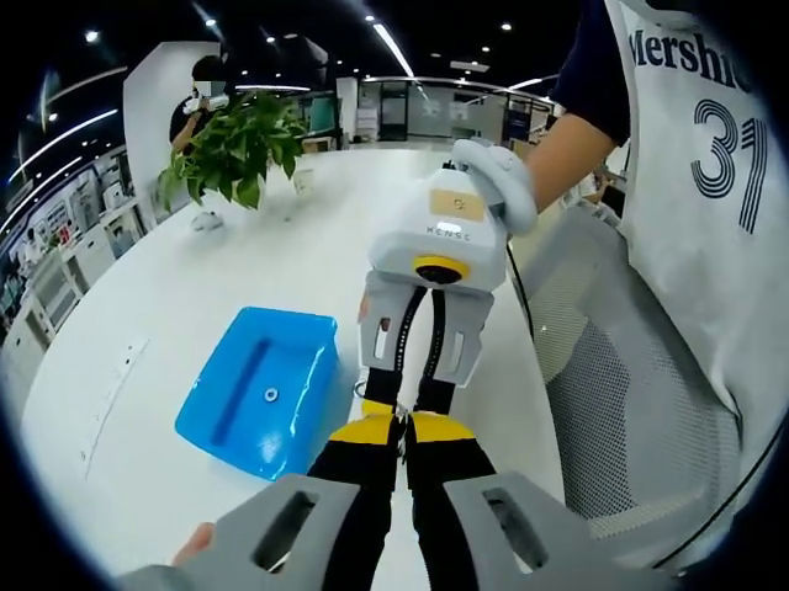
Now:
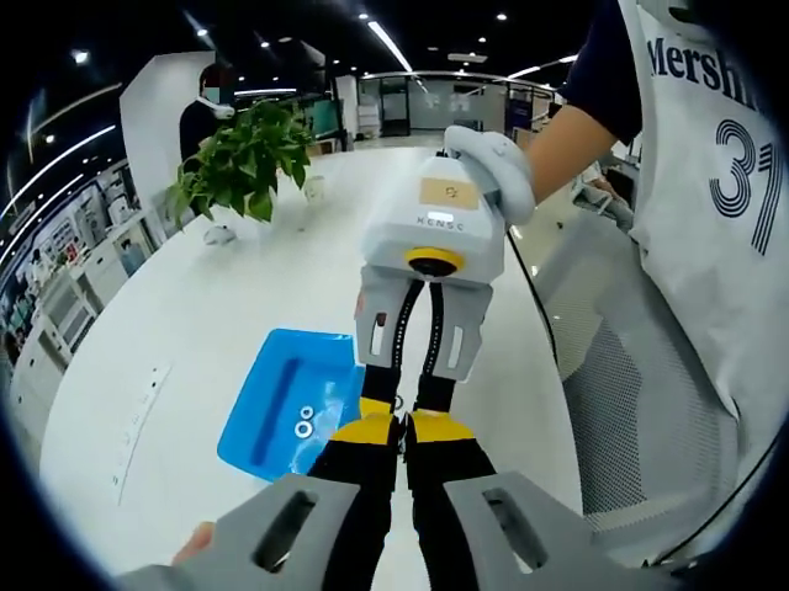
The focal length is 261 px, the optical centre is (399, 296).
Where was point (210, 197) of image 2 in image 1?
[199, 181]
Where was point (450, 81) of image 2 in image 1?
[451, 89]
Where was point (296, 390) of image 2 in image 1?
[263, 372]
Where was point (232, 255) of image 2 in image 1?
[217, 241]
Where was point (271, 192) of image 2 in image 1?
[260, 180]
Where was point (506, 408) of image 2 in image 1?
[483, 401]
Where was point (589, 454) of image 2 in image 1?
[574, 457]
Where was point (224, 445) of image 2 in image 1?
[183, 421]
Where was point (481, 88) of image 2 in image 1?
[481, 97]
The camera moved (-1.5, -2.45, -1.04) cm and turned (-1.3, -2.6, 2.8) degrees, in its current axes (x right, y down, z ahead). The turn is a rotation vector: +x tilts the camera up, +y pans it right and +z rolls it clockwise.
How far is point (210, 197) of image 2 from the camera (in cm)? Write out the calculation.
Match in image 1: (199, 181)
Lens distortion: too large to triangulate
Depth ≈ 42.3 cm
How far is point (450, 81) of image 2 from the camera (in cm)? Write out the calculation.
Match in image 1: (451, 89)
Lens distortion: too large to triangulate
Depth ≈ 461.1 cm
